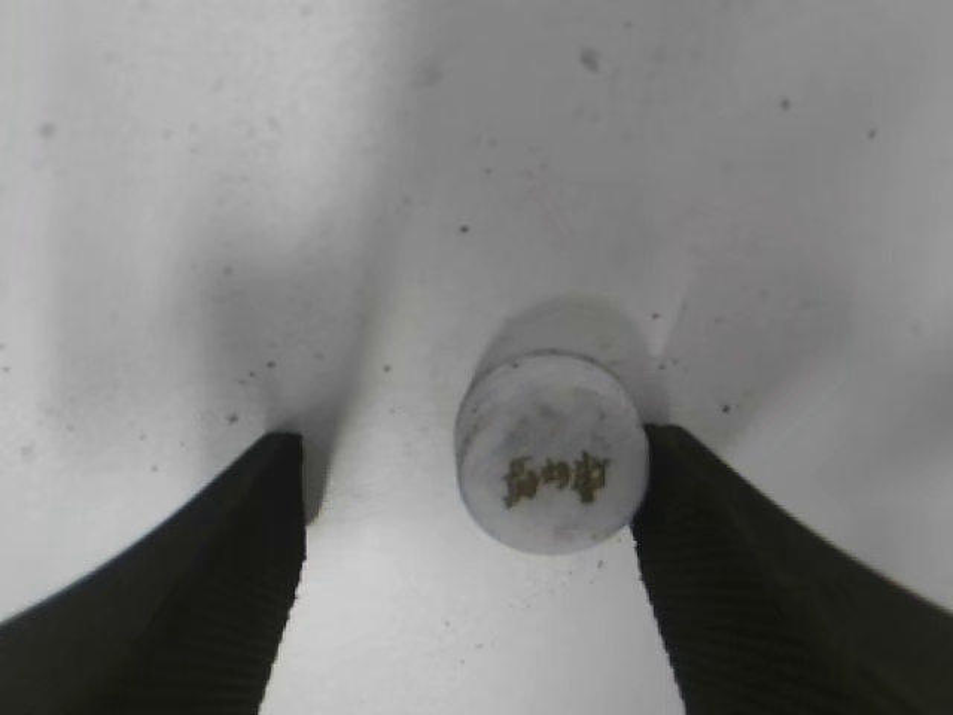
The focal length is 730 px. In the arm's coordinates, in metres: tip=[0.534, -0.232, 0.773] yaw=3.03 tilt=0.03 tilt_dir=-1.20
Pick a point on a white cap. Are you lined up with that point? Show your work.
White cap: at (551, 455)
Going straight down, the gripper lands at: (472, 483)
Gap right in the picture ≈ 0.012 m
Gap up in the picture ≈ 0.013 m
Picture right, in the arm's axes = (cos(yaw), sin(yaw)) = (cos(3.03), sin(3.03)) = (-0.994, 0.111)
Picture up, in the arm's axes = (-sin(yaw), cos(yaw)) = (-0.111, -0.994)
Move = gap right × picture right + gap up × picture up = 0.012 × (-0.994, 0.111) + 0.013 × (-0.111, -0.994) = (-0.013, -0.012) m
Goal = tip + move = (0.534, -0.232) + (-0.013, -0.012) = (0.521, -0.244) m
Distance to move = √((-0.013)² + (-0.012)²) = 0.018 m
Lined up (within 0.02 m)? 0.018 < 0.02, so yes
